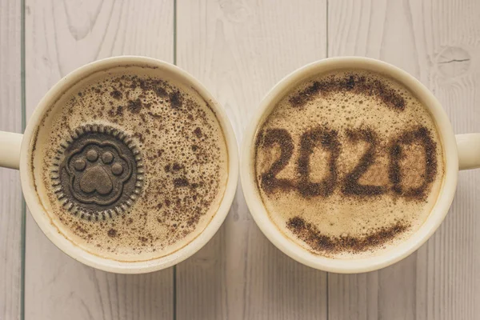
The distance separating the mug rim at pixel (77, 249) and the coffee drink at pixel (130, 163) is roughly 4.3 centimeters.
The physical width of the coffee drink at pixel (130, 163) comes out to 8.6 centimeters.
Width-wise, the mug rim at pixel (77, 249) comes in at 9.3 centimeters.
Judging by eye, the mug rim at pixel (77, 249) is 32.4 centimeters from the camera.
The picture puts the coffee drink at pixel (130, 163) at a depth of 32.8 centimeters.
